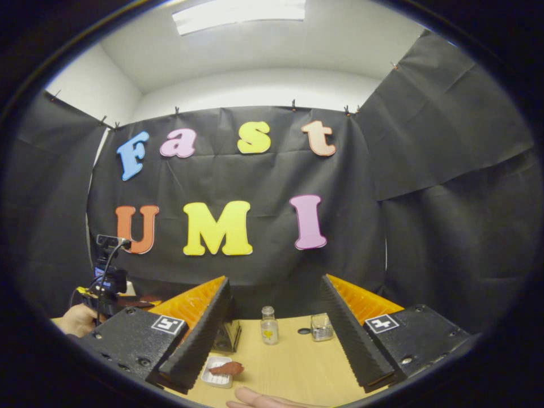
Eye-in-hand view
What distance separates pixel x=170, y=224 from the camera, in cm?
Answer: 83.4 cm
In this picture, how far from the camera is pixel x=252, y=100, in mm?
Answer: 1118 mm
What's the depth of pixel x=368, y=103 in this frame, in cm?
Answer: 88.8 cm
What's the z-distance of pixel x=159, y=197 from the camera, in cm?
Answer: 86.2 cm
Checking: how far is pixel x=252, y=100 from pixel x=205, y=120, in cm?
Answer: 38.8 cm
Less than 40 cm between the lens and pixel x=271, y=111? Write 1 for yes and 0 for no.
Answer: 0
